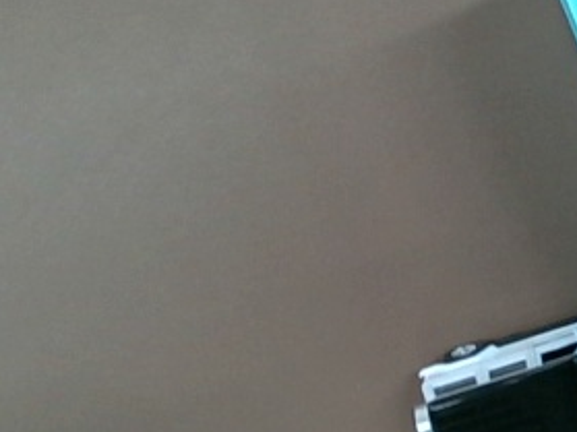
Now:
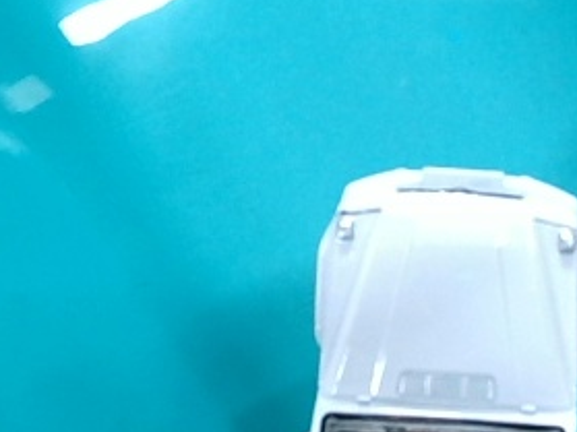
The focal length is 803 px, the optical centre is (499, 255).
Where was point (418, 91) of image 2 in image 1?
out of view
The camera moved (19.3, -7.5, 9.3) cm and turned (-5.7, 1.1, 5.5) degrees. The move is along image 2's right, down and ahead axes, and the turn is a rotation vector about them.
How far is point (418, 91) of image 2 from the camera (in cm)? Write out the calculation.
In image 1: out of view, so can't triangulate
Depth ≈ 27.0 cm
